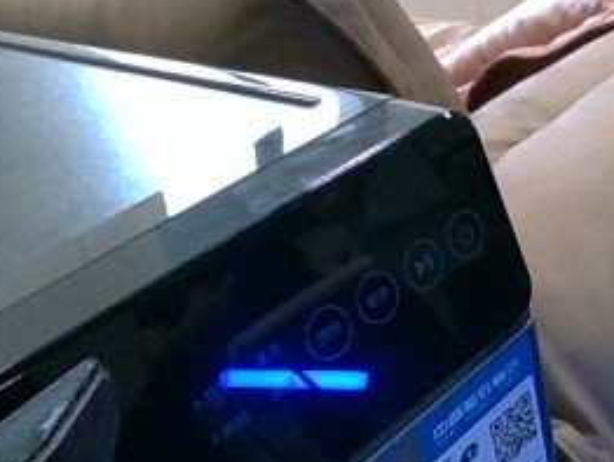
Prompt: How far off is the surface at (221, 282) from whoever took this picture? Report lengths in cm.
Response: 28.0

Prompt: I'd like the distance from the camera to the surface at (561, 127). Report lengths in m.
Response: 0.590

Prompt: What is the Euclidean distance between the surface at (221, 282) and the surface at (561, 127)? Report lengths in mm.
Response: 372

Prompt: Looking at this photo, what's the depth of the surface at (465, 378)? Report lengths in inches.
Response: 13.6

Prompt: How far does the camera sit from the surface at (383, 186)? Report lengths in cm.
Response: 31.4

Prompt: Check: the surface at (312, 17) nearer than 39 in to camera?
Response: yes

